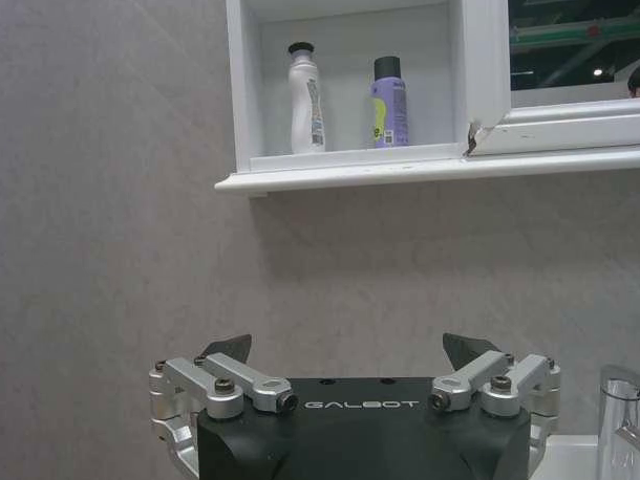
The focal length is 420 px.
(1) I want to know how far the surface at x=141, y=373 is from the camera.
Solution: Approx. 50.6cm
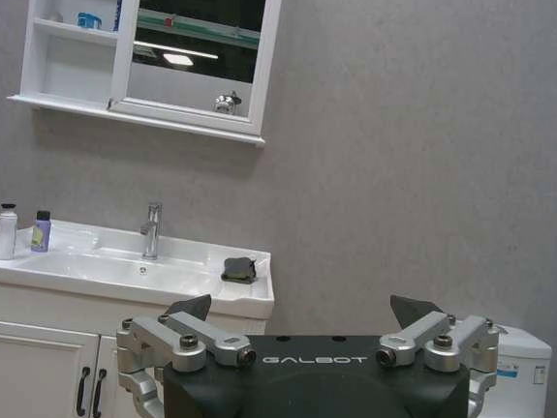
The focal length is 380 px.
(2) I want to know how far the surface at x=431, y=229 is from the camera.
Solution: Approx. 85.2cm
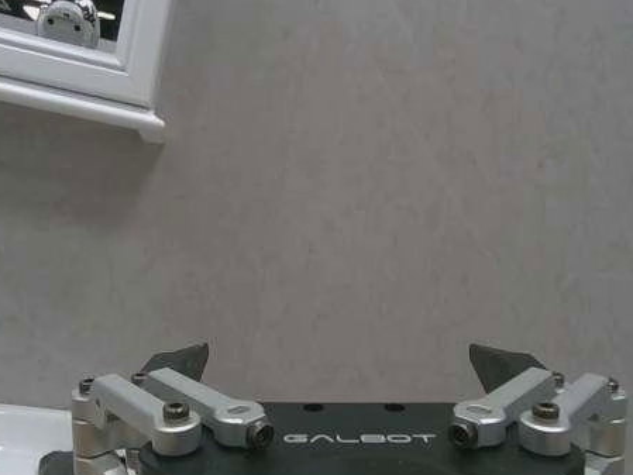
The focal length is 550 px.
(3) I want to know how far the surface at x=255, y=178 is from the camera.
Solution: Approx. 69.4cm
